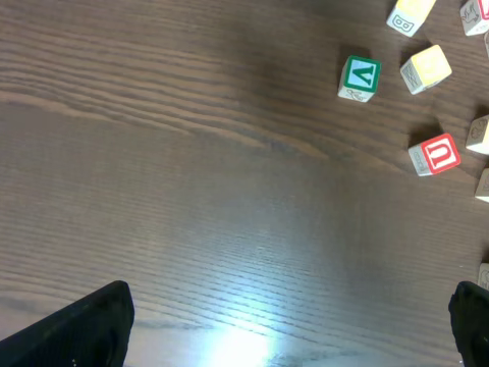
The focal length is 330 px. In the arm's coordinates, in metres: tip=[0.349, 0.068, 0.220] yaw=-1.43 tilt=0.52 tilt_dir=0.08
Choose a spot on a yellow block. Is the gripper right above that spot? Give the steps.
Yellow block: at (430, 61)
Going straight down, the gripper lands at: (279, 233)
Offset right in the picture ≈ 0.136 m
Offset up in the picture ≈ 0.159 m
Picture right, in the arm's axes = (cos(yaw), sin(yaw)) = (cos(-1.43), sin(-1.43)) = (0.140, -0.990)
Picture up, in the arm's axes = (-sin(yaw), cos(yaw)) = (0.990, 0.140)
Move = offset right × picture right + offset up × picture up = 0.136 × (0.140, -0.990) + 0.159 × (0.990, 0.140) = (0.176, -0.112) m
New position = tip + move = (0.349, 0.068) + (0.176, -0.112) = (0.525, -0.044) m
Length of the move = √(0.176² + (-0.112)²) = 0.209 m
Lined up (within 0.02 m)? 0.209 ≥ 0.02, so no
